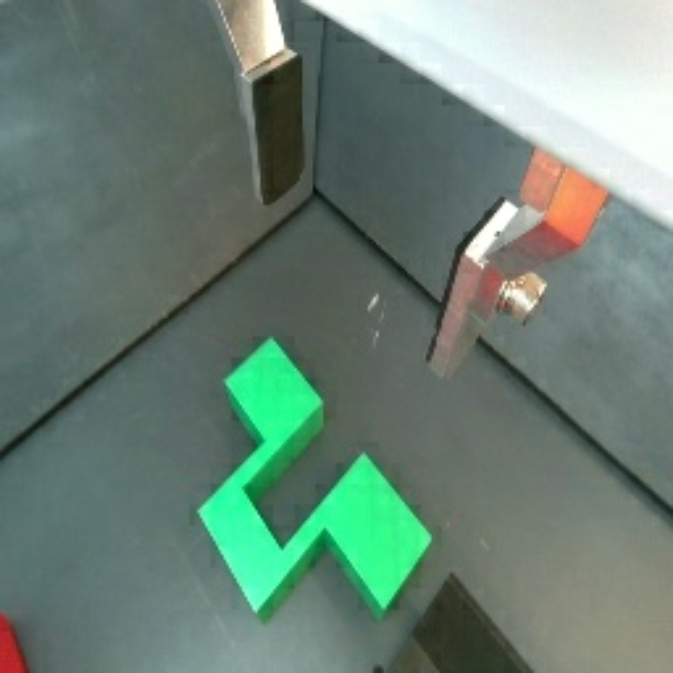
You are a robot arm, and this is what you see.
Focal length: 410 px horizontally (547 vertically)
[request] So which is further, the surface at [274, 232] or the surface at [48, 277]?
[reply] The surface at [274, 232]
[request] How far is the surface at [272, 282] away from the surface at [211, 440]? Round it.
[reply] 13 cm
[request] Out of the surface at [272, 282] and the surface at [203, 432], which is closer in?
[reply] The surface at [203, 432]
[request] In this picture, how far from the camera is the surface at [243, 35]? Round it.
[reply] 14 cm
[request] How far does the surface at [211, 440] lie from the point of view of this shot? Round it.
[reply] 32 cm
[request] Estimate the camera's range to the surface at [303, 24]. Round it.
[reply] 42 cm
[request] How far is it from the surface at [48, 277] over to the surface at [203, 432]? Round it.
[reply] 15 cm
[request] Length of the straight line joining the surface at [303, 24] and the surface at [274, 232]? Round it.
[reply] 16 cm
